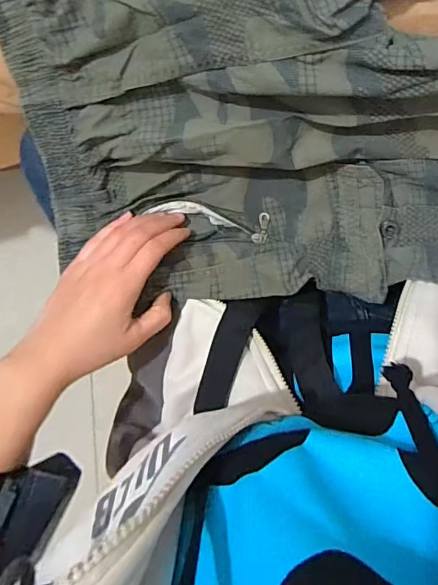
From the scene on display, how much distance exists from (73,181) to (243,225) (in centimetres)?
16.6

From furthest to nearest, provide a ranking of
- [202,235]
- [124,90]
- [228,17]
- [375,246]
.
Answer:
[202,235] → [375,246] → [124,90] → [228,17]

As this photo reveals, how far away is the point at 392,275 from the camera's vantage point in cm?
40.1

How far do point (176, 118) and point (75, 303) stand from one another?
17.6cm

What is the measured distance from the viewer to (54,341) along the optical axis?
1.306 ft

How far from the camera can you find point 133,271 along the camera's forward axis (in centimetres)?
40.8

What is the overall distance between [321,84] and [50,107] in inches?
9.18

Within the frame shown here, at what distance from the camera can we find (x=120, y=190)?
1.409 ft

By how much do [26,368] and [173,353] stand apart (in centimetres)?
12.6

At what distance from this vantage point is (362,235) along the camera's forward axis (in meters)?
0.424

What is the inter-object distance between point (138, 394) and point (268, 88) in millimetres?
346

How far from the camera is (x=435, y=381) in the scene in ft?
1.137

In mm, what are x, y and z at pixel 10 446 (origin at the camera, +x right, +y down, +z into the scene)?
(-145, 95, 391)

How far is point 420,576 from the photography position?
191 mm

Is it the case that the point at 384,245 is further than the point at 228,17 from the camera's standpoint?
Yes

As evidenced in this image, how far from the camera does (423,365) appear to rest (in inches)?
13.63

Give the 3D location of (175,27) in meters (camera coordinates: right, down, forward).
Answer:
(-0.035, -0.209, 0.313)

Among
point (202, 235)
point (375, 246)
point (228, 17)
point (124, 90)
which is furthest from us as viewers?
point (202, 235)

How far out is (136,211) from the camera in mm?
439

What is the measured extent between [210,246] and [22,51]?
0.241 m

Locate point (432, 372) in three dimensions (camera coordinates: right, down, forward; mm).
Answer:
(161, 51, 347)

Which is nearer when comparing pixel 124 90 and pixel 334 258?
pixel 124 90

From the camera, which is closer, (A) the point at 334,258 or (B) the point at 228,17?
(B) the point at 228,17
